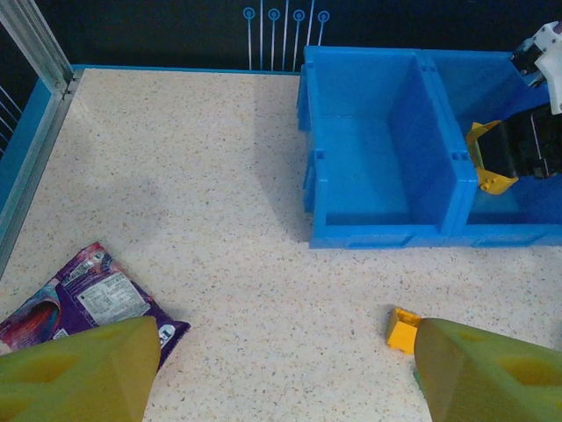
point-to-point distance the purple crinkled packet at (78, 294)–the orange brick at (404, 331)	33.3 centimeters
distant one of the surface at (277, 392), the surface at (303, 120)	The surface at (303, 120)
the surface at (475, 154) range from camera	45.4 centimeters
